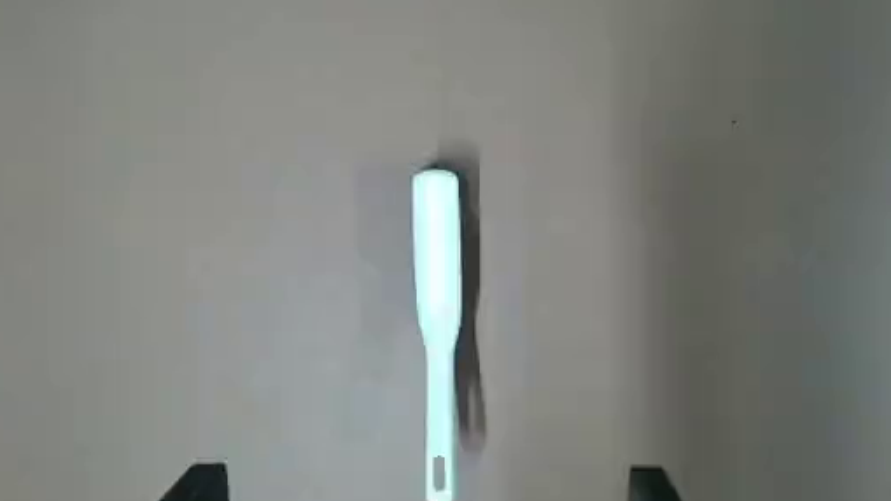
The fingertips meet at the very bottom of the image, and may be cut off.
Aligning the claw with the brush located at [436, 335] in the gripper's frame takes 25 mm to the left and 66 mm down.
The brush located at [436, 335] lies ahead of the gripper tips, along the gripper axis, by 404 mm.
